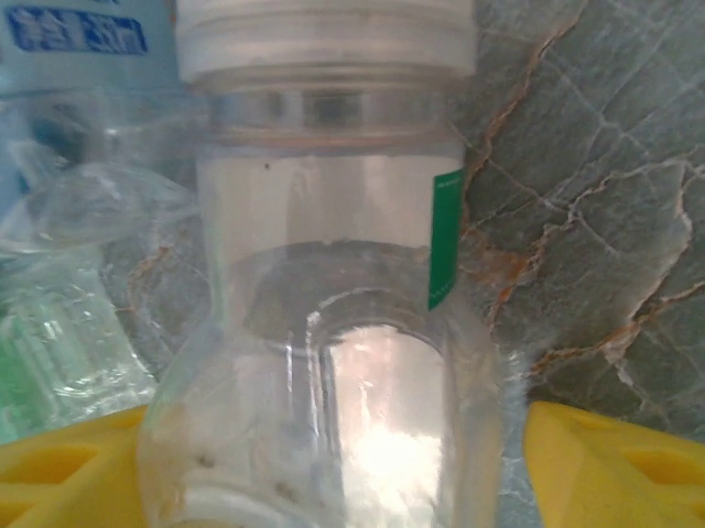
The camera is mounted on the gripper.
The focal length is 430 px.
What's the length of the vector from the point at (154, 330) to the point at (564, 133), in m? 0.129
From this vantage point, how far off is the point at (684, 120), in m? 0.071
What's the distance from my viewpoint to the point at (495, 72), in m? 0.079
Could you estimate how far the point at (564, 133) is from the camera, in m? 0.078
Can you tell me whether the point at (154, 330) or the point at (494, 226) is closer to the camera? point at (494, 226)
